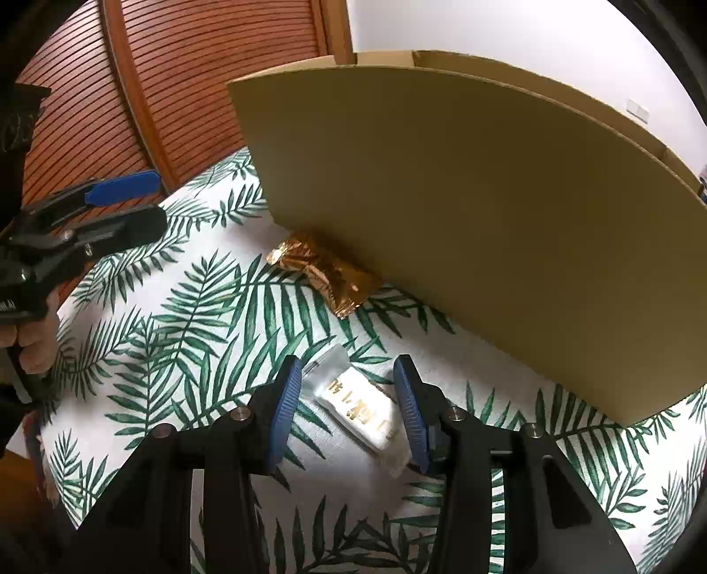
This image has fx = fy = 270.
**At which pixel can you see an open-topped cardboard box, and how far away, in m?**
x=486, y=230, 0.090 m

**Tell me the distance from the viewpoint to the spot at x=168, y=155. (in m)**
0.533 m.

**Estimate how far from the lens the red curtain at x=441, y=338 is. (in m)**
This photo doesn't show any red curtain.

